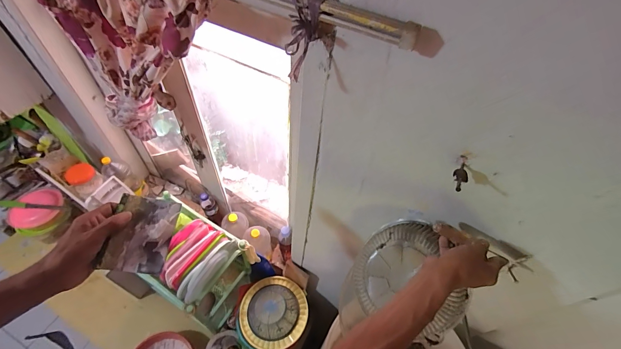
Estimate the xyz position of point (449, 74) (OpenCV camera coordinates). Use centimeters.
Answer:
(17.0, -12.3, 35.6)

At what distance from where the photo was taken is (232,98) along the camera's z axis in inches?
30.46

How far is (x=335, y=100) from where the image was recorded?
0.47 metres

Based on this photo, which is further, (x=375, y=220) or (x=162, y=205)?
(x=375, y=220)

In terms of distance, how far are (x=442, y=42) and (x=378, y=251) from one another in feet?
1.22

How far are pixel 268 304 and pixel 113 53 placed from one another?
2.942 feet

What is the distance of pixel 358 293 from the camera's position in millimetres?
559

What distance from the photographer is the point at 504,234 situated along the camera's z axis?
49.2cm

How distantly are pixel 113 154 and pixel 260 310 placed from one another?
95.5cm

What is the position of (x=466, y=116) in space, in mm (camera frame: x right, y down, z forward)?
(203, -76, 379)

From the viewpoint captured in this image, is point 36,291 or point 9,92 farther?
point 9,92

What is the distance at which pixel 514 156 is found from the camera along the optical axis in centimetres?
38.4

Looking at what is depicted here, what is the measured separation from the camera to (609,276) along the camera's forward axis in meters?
0.45

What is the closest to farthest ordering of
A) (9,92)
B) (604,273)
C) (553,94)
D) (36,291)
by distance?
(553,94) → (36,291) → (604,273) → (9,92)

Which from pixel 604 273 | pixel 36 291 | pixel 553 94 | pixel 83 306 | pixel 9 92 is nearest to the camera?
pixel 553 94

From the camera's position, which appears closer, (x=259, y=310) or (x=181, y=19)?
(x=181, y=19)

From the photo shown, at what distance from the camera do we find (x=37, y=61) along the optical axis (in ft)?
3.36

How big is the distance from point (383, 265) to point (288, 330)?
2.268 feet

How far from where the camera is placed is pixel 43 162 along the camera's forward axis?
1.34m

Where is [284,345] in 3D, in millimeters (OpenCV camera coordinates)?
(-94, 611, 1044)

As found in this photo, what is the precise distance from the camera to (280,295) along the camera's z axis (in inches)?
42.75

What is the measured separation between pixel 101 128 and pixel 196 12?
104.0 centimetres

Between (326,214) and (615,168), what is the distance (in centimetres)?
52.3
